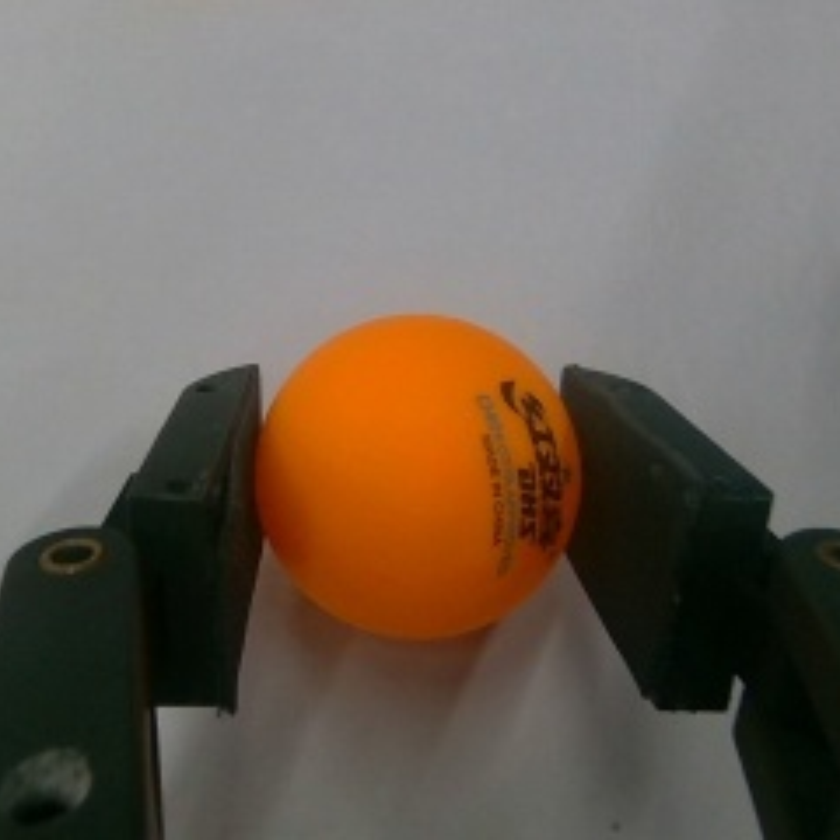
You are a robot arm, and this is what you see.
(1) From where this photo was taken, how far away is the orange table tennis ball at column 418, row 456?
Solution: Around 7.2 cm.
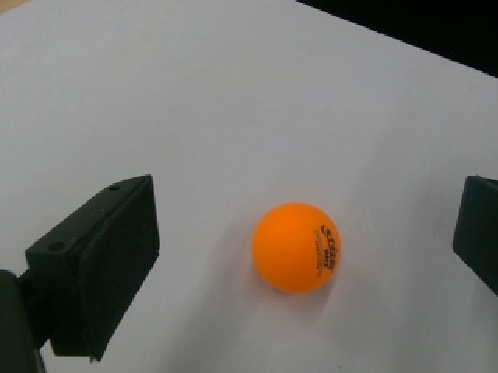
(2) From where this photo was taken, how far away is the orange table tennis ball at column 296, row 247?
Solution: Around 13.6 cm.
